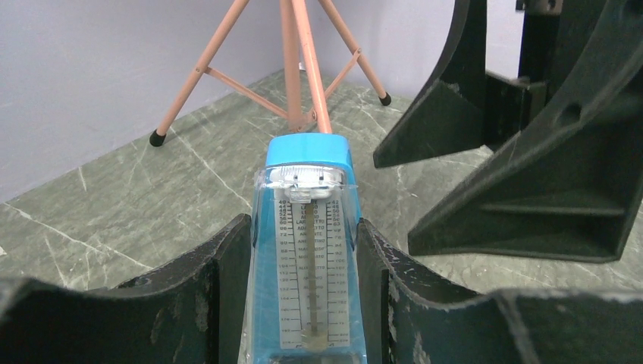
Question: What is the depth value of the metronome @ (308,227)?
Answer: I'd estimate 13.5 cm.

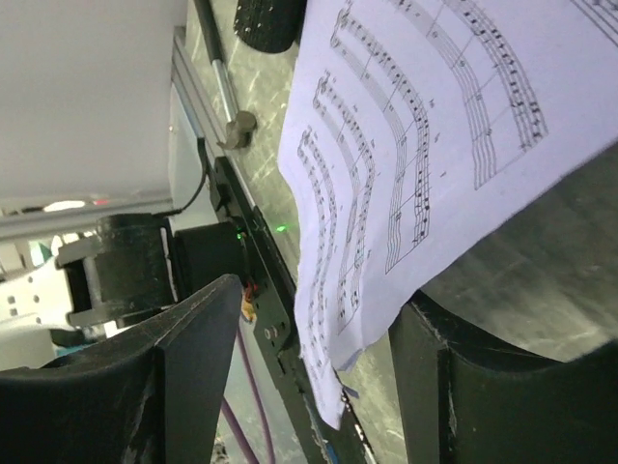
Question: What is the depth value of the spot at pixel (10,114)?
Answer: I'd estimate 52.5 cm.

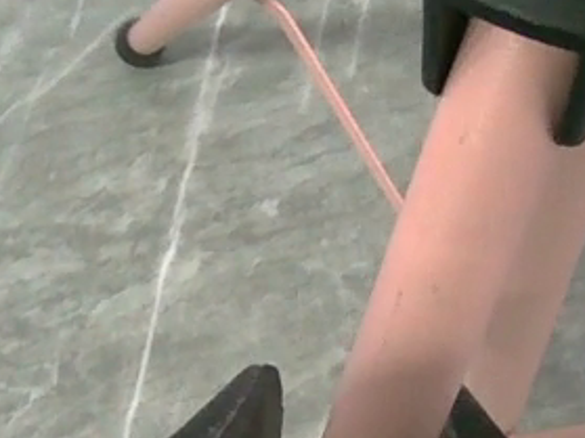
Question: What is the depth value of the spot at pixel (87,120)?
Answer: I'd estimate 39.1 cm.

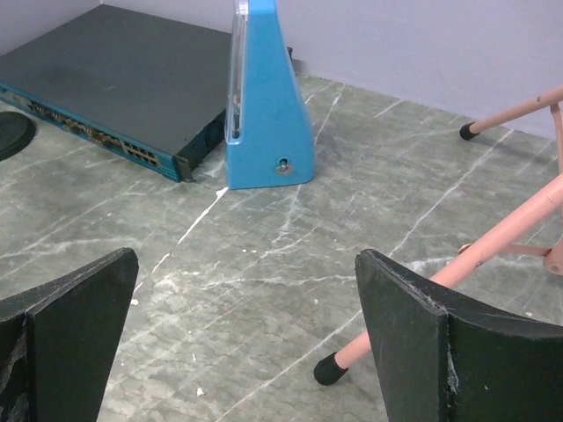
Question: What is the depth value of the blue metronome @ (267,114)?
Answer: I'd estimate 39.9 cm.

